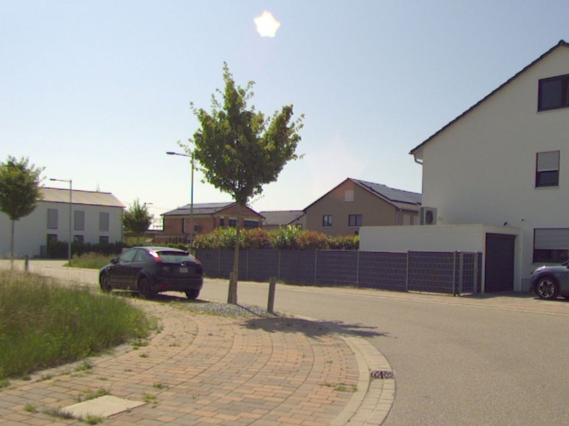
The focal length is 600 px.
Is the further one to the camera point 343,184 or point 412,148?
point 343,184

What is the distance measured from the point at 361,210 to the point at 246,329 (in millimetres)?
55625

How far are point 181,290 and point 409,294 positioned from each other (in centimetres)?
734

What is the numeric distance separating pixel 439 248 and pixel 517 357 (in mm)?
13890

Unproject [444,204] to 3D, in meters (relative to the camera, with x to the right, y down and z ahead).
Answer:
(7.02, -0.39, 25.67)

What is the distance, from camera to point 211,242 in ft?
104

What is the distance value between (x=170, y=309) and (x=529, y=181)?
1529 cm

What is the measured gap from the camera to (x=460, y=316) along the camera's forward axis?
45.4 feet

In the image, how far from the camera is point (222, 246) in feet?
102

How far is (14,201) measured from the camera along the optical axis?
30.2 m

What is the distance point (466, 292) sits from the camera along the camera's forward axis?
19.9 metres

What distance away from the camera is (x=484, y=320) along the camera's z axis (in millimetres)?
13083

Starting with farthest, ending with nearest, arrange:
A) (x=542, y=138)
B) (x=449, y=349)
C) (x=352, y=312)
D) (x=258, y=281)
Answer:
(x=258, y=281) > (x=542, y=138) > (x=352, y=312) > (x=449, y=349)

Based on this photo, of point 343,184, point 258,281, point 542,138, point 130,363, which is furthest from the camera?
point 343,184

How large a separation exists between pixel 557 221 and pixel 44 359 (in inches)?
772

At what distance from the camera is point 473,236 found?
21102 mm

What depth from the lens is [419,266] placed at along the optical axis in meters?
20.9

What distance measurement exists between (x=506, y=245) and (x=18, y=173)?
23091 millimetres

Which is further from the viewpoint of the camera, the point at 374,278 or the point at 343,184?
the point at 343,184

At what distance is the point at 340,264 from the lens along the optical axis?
79.1 feet

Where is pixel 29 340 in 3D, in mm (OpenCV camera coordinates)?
(-3047, 1482, 7385)

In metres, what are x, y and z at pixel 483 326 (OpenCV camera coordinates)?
(4.15, 2.27, 12.00)

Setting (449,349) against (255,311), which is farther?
(255,311)
